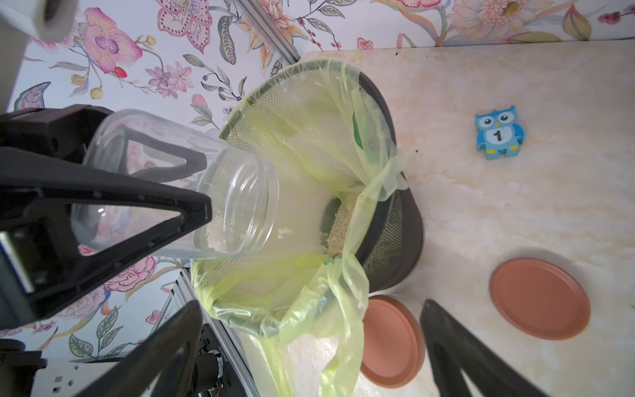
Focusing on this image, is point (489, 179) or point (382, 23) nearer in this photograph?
point (489, 179)

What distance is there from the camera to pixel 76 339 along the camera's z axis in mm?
585

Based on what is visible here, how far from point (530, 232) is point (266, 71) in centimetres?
71.2

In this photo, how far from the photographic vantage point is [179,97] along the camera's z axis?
1.862ft

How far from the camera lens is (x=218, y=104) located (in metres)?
0.636

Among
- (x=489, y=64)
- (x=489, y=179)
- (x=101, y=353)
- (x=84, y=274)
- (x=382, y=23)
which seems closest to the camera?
(x=84, y=274)

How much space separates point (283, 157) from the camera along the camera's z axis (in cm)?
31.8

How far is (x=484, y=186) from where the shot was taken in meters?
0.329

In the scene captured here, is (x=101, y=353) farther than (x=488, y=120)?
Yes

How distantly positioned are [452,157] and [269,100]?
0.305m

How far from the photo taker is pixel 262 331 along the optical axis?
152 millimetres

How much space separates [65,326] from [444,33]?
41.44 inches

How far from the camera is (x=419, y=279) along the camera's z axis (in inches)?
13.43

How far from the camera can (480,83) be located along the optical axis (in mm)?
373

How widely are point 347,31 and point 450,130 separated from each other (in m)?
0.325

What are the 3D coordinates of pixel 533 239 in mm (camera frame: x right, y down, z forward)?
(286, 58, 284)

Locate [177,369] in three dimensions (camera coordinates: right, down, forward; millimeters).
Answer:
(-49, 62, 82)
